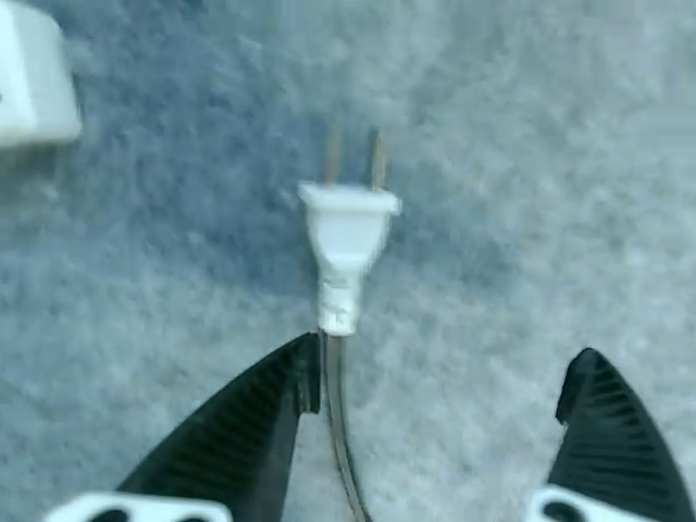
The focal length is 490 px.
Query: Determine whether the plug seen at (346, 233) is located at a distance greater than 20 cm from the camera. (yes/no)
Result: no
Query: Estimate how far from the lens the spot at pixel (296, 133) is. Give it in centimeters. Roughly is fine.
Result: 14 cm
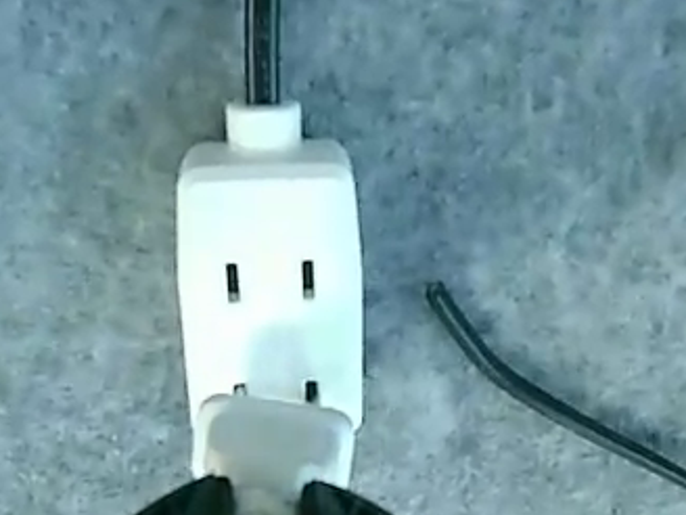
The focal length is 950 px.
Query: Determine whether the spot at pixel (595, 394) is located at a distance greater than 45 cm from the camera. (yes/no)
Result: no
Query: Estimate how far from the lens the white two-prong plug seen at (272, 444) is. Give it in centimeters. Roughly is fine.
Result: 13 cm
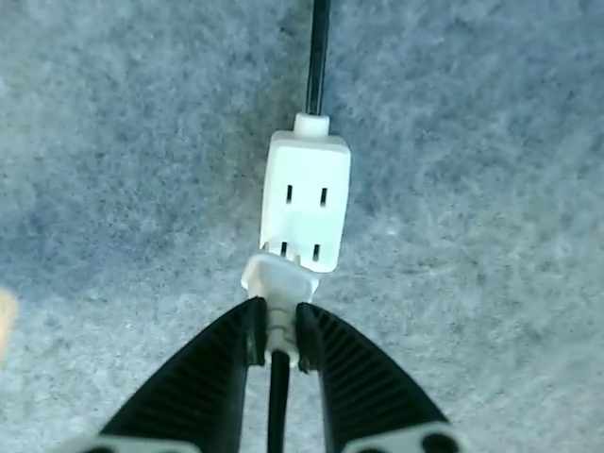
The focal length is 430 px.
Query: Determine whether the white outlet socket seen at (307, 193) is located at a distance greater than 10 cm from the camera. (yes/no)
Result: yes
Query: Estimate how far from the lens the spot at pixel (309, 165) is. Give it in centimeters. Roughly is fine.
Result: 15 cm
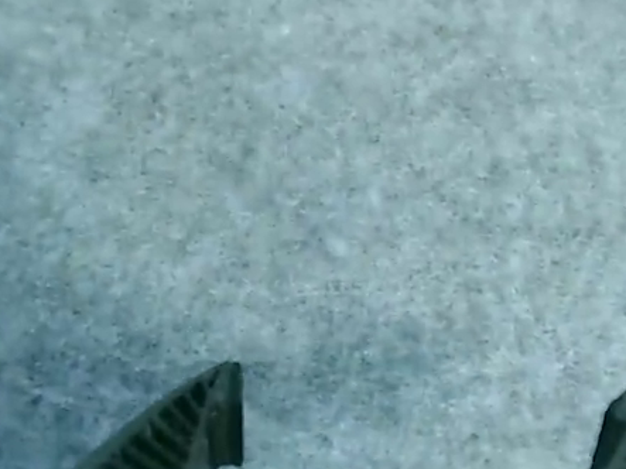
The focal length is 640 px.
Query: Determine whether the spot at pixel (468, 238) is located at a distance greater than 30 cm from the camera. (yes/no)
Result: no
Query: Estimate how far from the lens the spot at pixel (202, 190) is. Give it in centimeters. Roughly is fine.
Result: 17 cm
